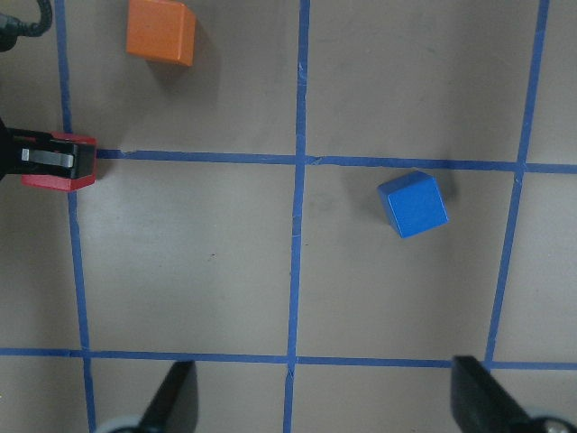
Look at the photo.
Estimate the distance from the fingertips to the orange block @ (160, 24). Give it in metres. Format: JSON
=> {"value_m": 0.335}
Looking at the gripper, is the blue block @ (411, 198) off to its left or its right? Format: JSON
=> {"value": "right"}
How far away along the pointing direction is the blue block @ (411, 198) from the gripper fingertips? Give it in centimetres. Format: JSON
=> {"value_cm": 25.4}
